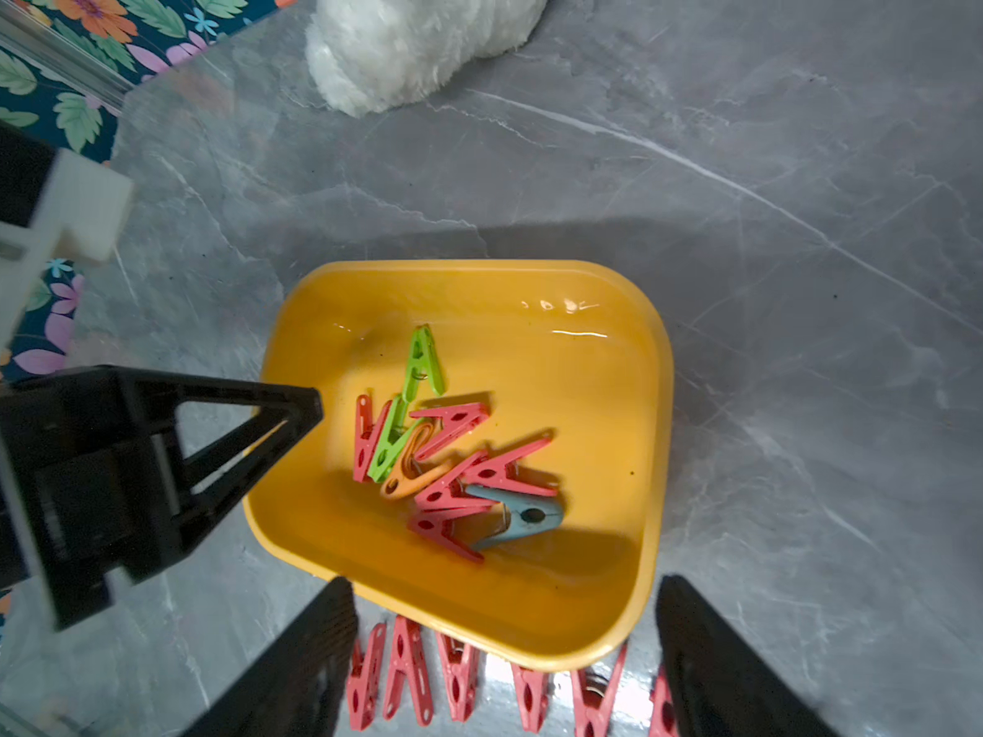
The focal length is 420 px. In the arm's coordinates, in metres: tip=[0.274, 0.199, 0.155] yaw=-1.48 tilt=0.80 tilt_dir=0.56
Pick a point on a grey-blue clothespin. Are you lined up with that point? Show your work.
Grey-blue clothespin: at (532, 512)
Where the gripper would land if lowered vertically: (607, 527)
Error right in the picture ≈ -0.039 m
Error up in the picture ≈ 0.007 m
Picture right, in the arm's axes = (cos(yaw), sin(yaw)) = (cos(-1.48), sin(-1.48)) = (0.091, -0.996)
Picture up, in the arm's axes = (-sin(yaw), cos(yaw)) = (0.996, 0.091)
Move = error right · picture right + error up · picture up = -0.039 · (0.091, -0.996) + 0.007 · (0.996, 0.091) = (0.003, 0.039) m
Goal = tip + move = (0.274, 0.199) + (0.003, 0.039) = (0.277, 0.238) m
Distance to move = √(0.003² + 0.039²) = 0.039 m
Lined up (within 0.02 m)? 0.039 ≥ 0.02, so no
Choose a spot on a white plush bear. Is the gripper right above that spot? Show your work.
White plush bear: at (387, 50)
Where the gripper would land if lowered vertically: (607, 527)
Error right in the picture ≈ -0.085 m
Error up in the picture ≈ 0.230 m
Picture right, in the arm's axes = (cos(yaw), sin(yaw)) = (cos(-1.48), sin(-1.48)) = (0.091, -0.996)
Picture up, in the arm's axes = (-sin(yaw), cos(yaw)) = (0.996, 0.091)
Move = error right · picture right + error up · picture up = -0.085 · (0.091, -0.996) + 0.230 · (0.996, 0.091) = (0.221, 0.106) m
Goal = tip + move = (0.274, 0.199) + (0.221, 0.106) = (0.495, 0.305) m
Distance to move = √(0.221² + 0.106²) = 0.245 m
Lined up (within 0.02 m)? 0.245 ≥ 0.02, so no
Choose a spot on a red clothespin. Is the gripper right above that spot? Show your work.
Red clothespin: at (408, 664)
Where the gripper would land if lowered vertically: (607, 527)
Error right in the picture ≈ -0.119 m
Error up in the picture ≈ -0.079 m
Picture right, in the arm's axes = (cos(yaw), sin(yaw)) = (cos(-1.48), sin(-1.48)) = (0.091, -0.996)
Picture up, in the arm's axes = (-sin(yaw), cos(yaw)) = (0.996, 0.091)
Move = error right · picture right + error up · picture up = -0.119 · (0.091, -0.996) + (-0.079) · (0.996, 0.091) = (-0.090, 0.111) m
Goal = tip + move = (0.274, 0.199) + (-0.090, 0.111) = (0.184, 0.310) m
Distance to move = √((-0.090)² + 0.111²) = 0.143 m
Lined up (within 0.02 m)? 0.143 ≥ 0.02, so no
